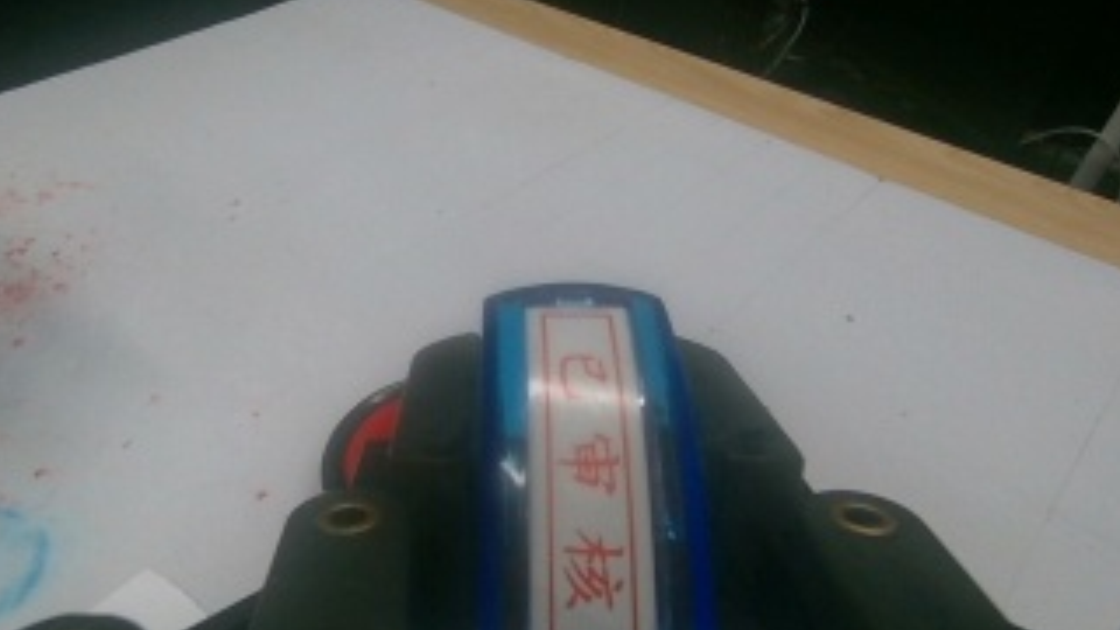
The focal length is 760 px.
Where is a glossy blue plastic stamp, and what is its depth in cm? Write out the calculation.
Pixel: (596, 589)
Endpoints: (484, 528), (705, 528)
Span in the image = 705 - 484 = 221 px
Physical span ~ 2.2 cm
Distance from the camera = focal length * physical span / span in the image = 760 * 2.2 / 221 = 7.6 cm
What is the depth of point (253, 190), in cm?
35.3
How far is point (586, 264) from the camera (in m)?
0.315
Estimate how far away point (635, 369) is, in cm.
8.7
